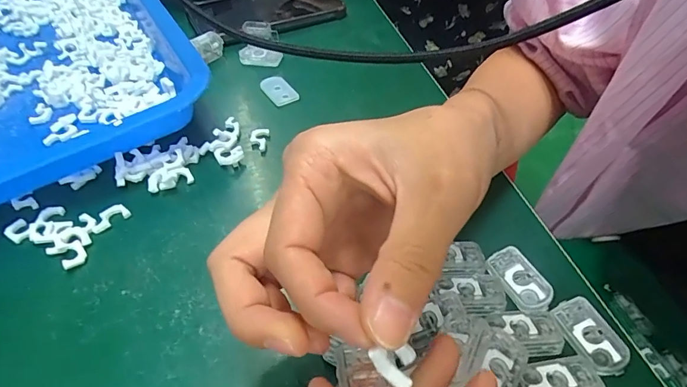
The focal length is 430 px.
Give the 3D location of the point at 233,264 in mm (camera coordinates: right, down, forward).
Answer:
(-38, 25, 150)

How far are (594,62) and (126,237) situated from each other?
0.30 meters

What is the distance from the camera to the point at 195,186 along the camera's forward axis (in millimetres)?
285

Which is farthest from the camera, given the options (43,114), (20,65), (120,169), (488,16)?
(488,16)

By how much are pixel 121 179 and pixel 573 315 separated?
0.27m

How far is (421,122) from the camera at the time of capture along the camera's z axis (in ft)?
0.51

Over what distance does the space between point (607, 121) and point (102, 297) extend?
293mm

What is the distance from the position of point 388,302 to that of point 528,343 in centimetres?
11.9

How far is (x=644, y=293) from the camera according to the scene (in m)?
0.35

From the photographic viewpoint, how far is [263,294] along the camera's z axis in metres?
0.15

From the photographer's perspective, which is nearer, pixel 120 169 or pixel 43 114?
pixel 120 169

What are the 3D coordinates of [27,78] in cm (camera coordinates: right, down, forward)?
(-25.4, -9.3, 34.6)

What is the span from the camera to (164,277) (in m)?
0.24

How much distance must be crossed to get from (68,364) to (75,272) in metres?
0.05

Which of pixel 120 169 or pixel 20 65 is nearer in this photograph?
pixel 120 169

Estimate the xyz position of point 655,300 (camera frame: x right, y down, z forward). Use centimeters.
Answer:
(24.3, 8.4, 34.0)

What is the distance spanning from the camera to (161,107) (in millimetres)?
263

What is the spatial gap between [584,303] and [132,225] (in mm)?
257

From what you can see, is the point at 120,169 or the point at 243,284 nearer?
the point at 243,284

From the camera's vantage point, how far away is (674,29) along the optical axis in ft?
0.67

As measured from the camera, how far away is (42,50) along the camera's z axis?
0.38 metres

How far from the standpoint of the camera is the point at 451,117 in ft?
0.52

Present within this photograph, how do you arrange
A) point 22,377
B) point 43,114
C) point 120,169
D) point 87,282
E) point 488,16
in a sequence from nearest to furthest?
point 22,377 → point 87,282 → point 120,169 → point 43,114 → point 488,16
